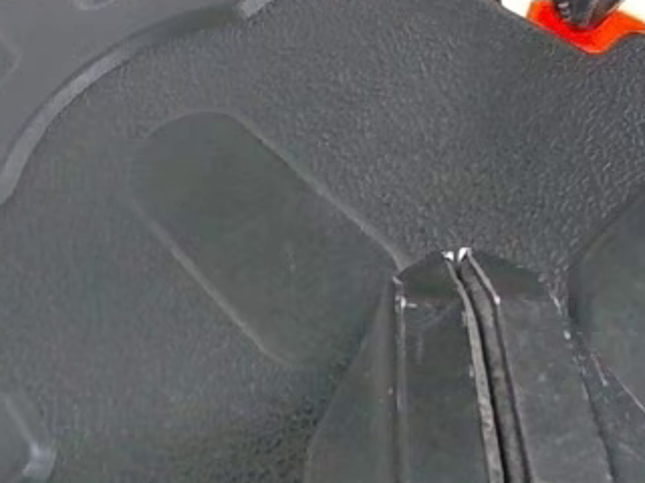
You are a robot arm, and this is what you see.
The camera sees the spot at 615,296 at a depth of 9.8 cm.
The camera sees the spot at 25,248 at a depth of 13.5 cm.
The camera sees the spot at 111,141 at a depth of 14.3 cm.
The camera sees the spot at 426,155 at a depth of 12.1 cm.
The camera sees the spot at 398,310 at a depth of 8.5 cm.
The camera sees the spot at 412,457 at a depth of 6.1 cm.
